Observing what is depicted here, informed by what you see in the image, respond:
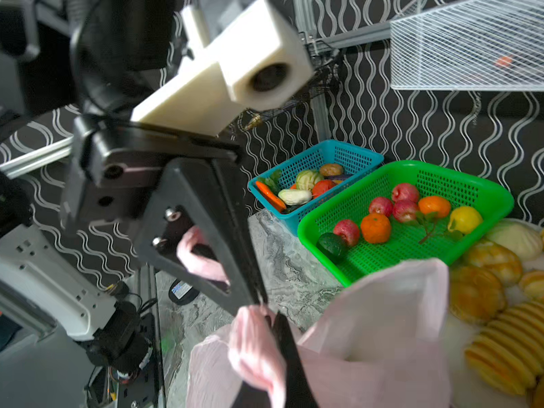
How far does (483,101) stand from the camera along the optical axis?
17.25 inches

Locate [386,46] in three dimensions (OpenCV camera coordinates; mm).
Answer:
(281, -365, 547)

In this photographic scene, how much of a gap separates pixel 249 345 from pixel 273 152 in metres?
0.775

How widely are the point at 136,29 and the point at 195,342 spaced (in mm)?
522

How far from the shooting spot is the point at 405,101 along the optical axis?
22.51 inches

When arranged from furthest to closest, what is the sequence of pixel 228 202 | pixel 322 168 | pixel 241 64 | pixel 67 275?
pixel 322 168 → pixel 67 275 → pixel 228 202 → pixel 241 64

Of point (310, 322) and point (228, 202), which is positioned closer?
point (228, 202)

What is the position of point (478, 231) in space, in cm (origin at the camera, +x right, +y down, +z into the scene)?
(35.0, 4.2, 38.3)

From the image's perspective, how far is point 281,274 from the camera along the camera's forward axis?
1.842 ft

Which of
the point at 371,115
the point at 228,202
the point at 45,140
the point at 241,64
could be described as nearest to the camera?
the point at 241,64

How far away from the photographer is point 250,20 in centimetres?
8.3

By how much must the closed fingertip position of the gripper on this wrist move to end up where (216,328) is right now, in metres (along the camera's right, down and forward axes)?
(-0.121, 0.204, 0.406)

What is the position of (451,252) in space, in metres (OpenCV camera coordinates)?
(0.290, 0.073, 0.368)

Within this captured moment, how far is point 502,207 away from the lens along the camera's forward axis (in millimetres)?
408

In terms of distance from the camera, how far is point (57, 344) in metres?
0.595

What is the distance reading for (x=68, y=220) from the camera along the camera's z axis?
0.394 ft

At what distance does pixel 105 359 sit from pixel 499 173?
0.826m

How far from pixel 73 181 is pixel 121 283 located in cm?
68.7

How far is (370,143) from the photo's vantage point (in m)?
0.727

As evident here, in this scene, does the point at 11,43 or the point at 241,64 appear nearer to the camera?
the point at 241,64

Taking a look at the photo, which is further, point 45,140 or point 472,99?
point 45,140

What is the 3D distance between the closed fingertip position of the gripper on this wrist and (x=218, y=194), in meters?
0.066

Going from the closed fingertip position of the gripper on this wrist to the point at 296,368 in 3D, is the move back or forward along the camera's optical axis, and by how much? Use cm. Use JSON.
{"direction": "back", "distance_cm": 2.9}

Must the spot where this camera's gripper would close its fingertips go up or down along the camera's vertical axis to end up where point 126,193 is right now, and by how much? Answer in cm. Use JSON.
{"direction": "up", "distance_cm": 5.3}

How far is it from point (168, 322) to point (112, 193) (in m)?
0.536

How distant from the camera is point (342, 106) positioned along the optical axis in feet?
2.500

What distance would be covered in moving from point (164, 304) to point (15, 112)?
546mm
